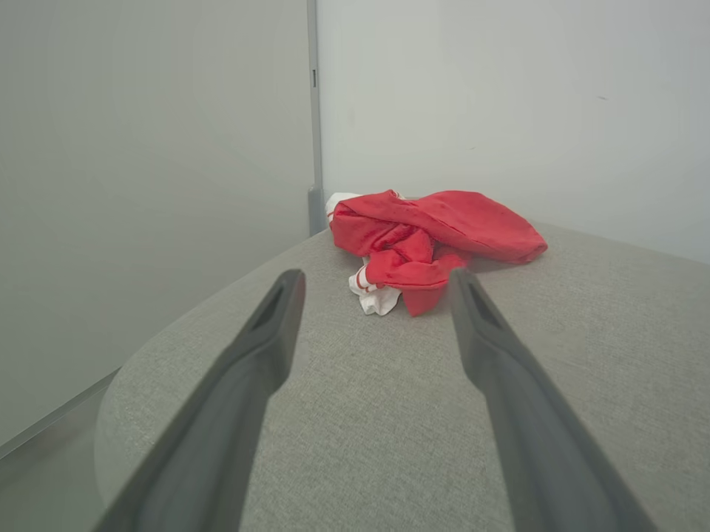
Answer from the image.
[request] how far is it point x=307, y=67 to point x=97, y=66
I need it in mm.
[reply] About 423 millimeters.
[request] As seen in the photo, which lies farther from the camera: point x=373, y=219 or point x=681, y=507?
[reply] Point x=373, y=219.
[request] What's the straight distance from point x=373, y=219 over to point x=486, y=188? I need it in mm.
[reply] About 469 millimeters.
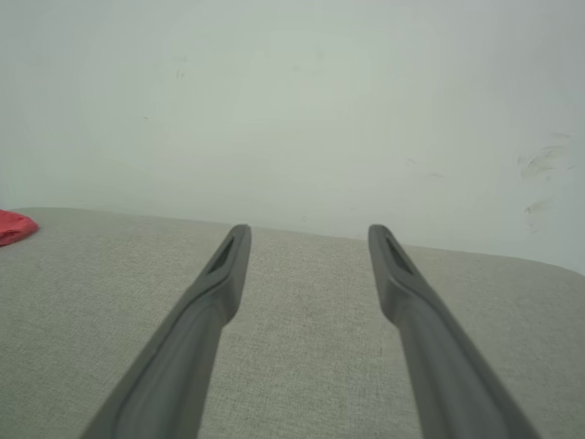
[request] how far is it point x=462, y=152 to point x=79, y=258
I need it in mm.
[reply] About 666 millimeters.
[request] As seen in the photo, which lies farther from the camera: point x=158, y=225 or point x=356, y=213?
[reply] Point x=356, y=213.
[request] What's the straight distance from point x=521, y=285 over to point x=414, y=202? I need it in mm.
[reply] About 287 millimeters.
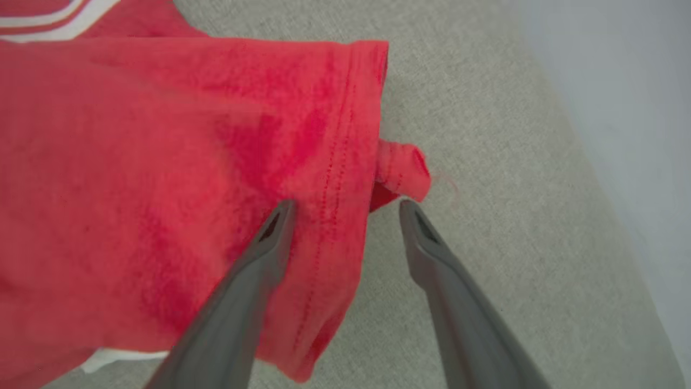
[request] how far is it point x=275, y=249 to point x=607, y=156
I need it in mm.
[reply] About 463 millimeters.
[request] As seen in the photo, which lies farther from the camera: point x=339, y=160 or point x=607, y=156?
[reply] Point x=607, y=156.
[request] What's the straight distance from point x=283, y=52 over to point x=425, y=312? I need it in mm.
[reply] About 160 millimeters.
